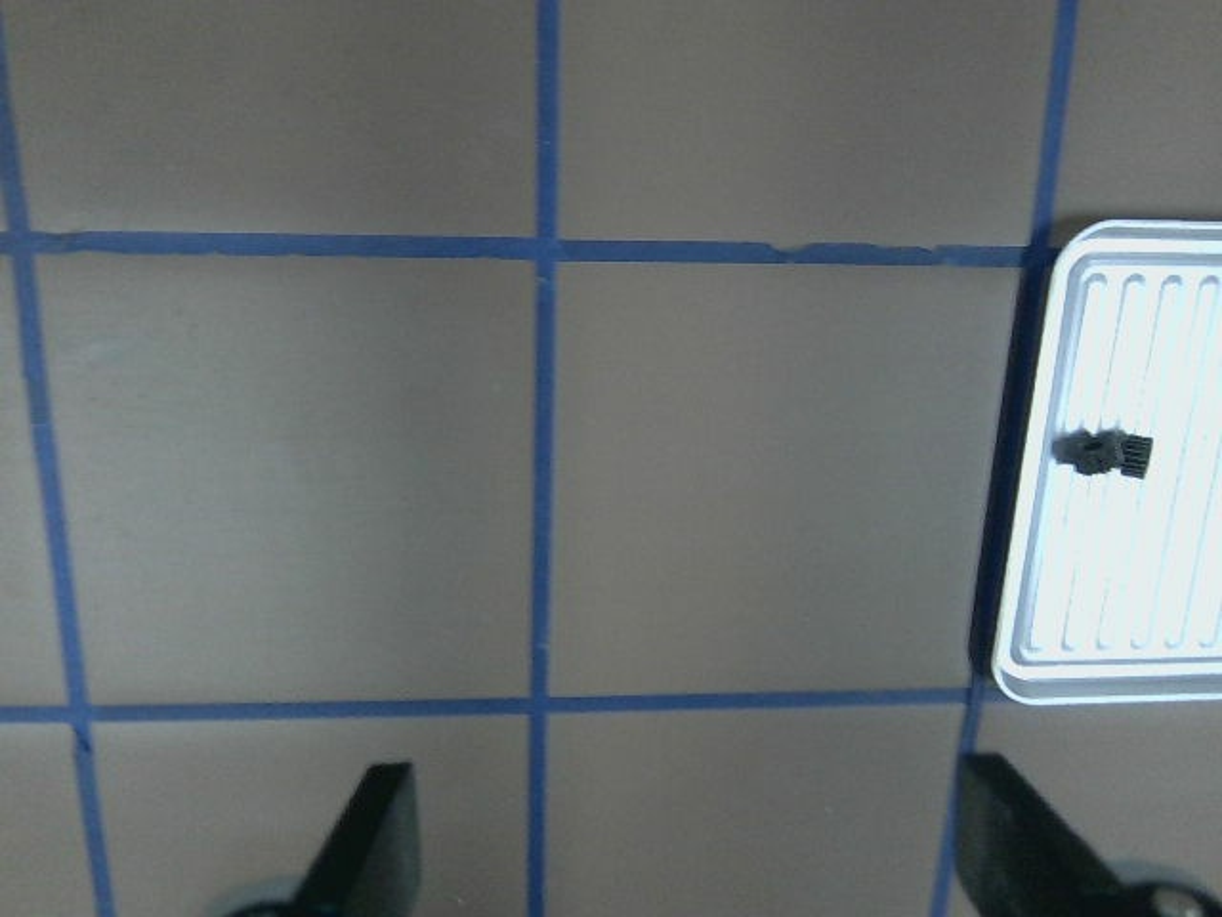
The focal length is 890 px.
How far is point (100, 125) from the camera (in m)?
0.390
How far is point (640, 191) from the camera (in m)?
0.412
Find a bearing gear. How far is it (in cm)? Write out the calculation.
Location: (1108, 451)
Edge pixels: (1052, 448), (1149, 455)
Size in pixels = √((1149 − 1052)² + (455 − 448)²) = 97 px
Real size ≈ 4.7 cm
Distance = focal length × real size / size in pixels = 890 × 4.7 / 97 = 43.1 cm
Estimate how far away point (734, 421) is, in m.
0.445
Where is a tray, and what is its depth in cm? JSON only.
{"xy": [1146, 619], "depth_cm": 48.9}
